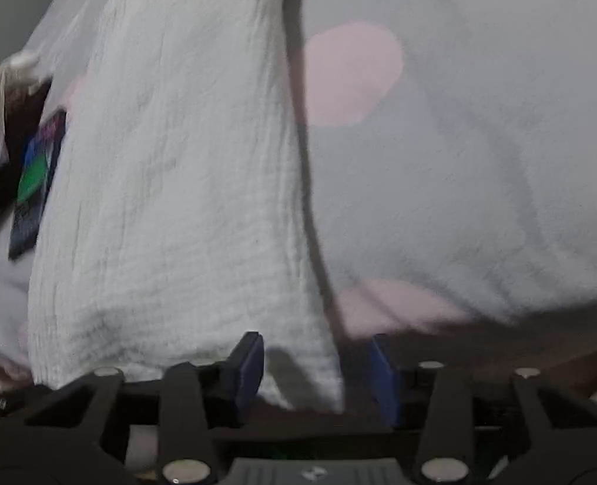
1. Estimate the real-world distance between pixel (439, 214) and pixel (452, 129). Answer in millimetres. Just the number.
38
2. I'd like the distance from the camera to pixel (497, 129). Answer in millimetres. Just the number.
159
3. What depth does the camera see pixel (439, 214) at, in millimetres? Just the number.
161
